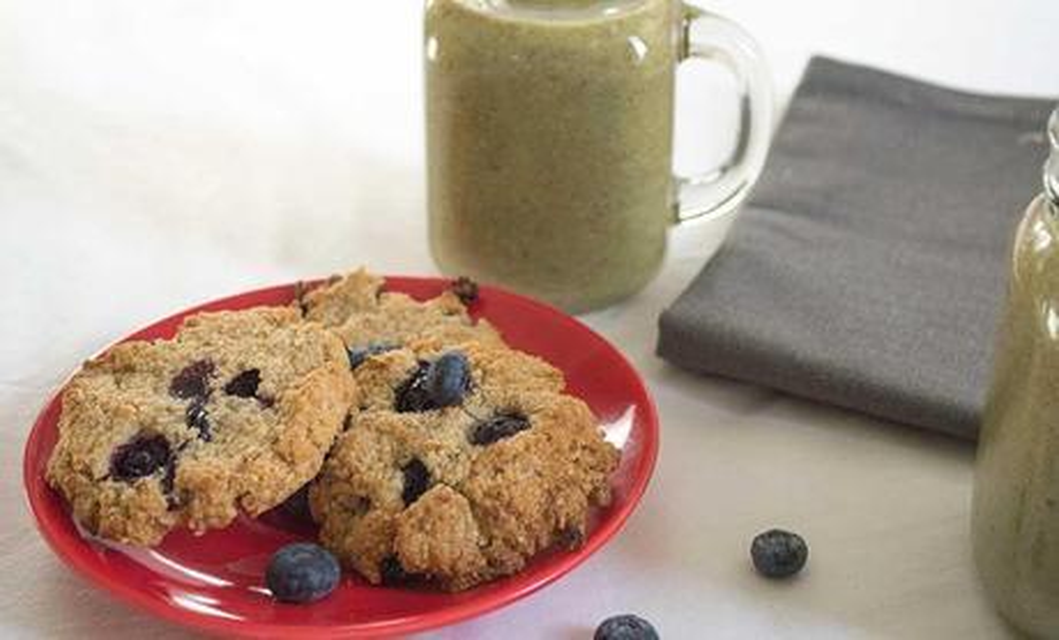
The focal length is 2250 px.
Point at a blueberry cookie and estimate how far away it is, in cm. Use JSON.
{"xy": [459, 466], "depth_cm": 53.3}
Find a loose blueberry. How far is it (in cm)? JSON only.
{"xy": [302, 574], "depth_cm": 51.6}
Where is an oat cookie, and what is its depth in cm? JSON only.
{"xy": [199, 424], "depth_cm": 53.9}
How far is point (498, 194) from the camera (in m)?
0.651
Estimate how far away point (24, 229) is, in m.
0.724
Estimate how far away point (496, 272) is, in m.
0.667
